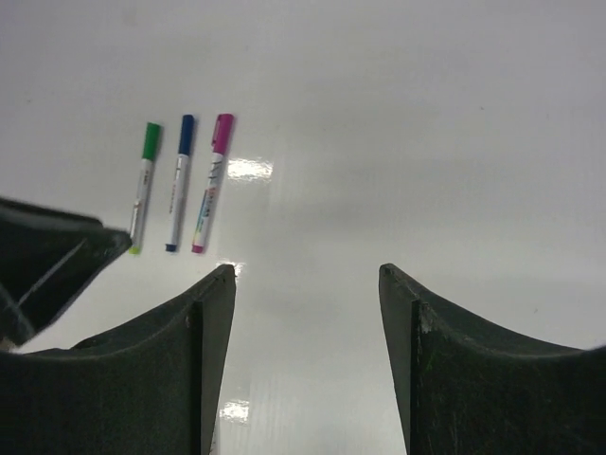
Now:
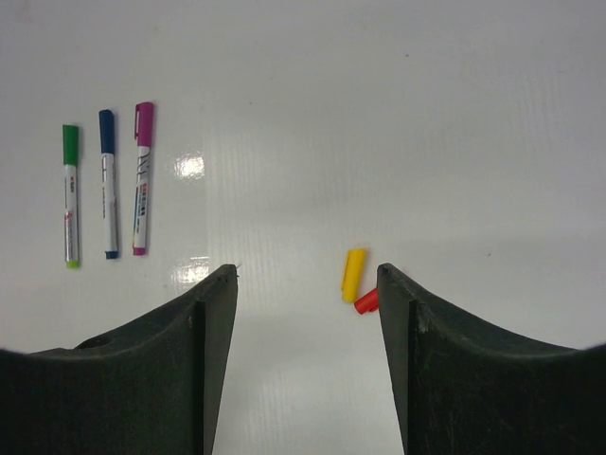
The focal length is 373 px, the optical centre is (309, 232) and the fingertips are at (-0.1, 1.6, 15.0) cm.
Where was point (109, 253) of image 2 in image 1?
[169, 246]
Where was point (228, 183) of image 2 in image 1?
[289, 196]
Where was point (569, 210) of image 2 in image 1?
out of view
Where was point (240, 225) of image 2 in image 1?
[294, 235]
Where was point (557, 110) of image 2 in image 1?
out of view
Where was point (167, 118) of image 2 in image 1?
[244, 130]
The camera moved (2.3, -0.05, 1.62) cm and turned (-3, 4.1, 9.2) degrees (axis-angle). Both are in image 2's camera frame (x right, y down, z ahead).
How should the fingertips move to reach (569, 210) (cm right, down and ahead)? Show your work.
Match in image 1: out of view, so can't triangulate
Depth: about 25.3 cm
Right of the camera: about 17.9 cm
Down from the camera: about -1.5 cm
From the fingertips = (right, down, depth) - fingertips = (17.9, -1.5, 25.3) - (-0.1, 1.6, 15.0) = (18.0, -3.1, 10.3) cm
Between the fingers? no
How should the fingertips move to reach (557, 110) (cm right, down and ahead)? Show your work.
Match in image 1: out of view, so can't triangulate
Depth: about 25.7 cm
Right of the camera: about 17.4 cm
Down from the camera: about -8.5 cm
From the fingertips = (right, down, depth) - fingertips = (17.4, -8.5, 25.7) - (-0.1, 1.6, 15.0) = (17.5, -10.1, 10.7) cm
Between the fingers? no
